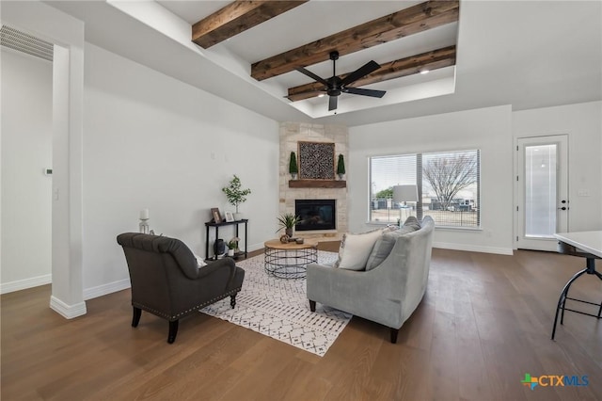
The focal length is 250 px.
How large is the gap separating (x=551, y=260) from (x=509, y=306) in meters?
2.96

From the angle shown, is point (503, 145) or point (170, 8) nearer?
point (170, 8)

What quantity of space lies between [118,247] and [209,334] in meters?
1.96

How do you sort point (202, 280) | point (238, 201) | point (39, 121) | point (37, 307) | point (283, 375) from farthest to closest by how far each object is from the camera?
point (238, 201) > point (39, 121) > point (37, 307) > point (202, 280) > point (283, 375)

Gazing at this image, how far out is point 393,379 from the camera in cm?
170

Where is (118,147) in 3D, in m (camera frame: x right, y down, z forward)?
(-2.37, -0.69, 3.29)

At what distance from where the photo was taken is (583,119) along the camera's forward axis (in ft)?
16.2

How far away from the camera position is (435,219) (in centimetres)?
583

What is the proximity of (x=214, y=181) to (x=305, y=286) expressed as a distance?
2.58 meters

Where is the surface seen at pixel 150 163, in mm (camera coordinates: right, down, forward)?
(-2175, -535, 3646)

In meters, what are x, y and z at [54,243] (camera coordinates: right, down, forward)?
(-2.65, 0.46, 2.72)

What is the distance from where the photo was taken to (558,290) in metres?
3.20

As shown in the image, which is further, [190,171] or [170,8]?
[190,171]

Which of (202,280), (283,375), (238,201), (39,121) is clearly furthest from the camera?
(238,201)

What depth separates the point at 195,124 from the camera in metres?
4.29

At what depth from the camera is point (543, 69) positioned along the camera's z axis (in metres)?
3.62

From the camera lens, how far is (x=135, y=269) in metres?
2.30

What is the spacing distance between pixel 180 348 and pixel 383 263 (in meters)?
1.81

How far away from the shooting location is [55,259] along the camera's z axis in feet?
8.89

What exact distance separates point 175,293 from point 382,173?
218 inches

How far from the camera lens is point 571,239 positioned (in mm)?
2160

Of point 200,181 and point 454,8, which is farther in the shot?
point 200,181

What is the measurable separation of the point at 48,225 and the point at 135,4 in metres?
3.10
